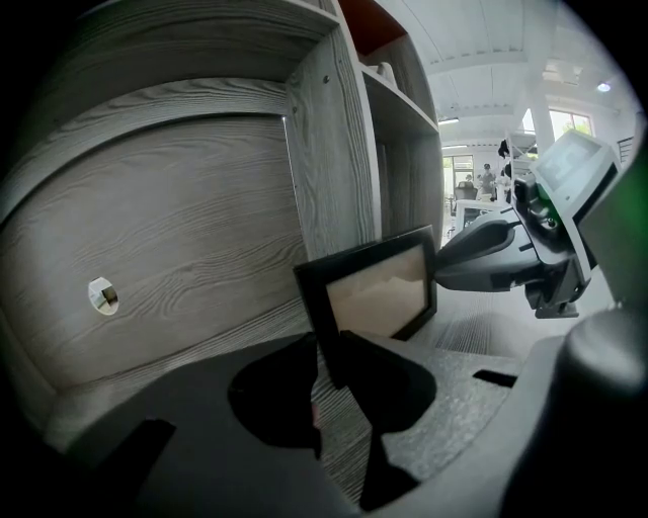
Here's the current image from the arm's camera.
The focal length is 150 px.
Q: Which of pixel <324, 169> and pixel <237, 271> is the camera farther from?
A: pixel <237, 271>
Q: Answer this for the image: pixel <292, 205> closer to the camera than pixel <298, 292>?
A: yes
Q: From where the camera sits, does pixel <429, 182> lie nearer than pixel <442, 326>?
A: no
